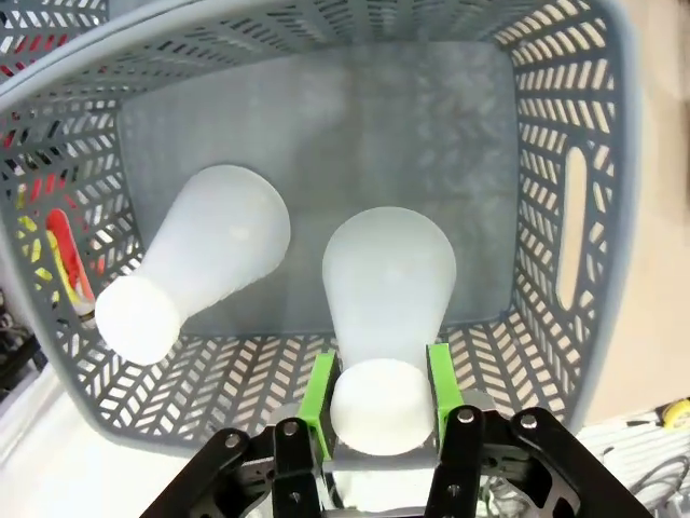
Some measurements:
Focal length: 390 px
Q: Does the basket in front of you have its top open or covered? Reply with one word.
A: Open
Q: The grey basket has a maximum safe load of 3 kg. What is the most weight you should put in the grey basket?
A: 3 kg
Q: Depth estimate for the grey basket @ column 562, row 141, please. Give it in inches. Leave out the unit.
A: 6.7
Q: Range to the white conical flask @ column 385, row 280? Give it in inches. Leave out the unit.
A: 7.3
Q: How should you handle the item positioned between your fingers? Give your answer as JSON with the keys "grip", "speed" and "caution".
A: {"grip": "gentle but secure, around the narrow end", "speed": "slow", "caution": "avoid squeezing too hard or knocking it against the basket"}
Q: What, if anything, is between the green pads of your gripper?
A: A white, flask-like container's narrow end
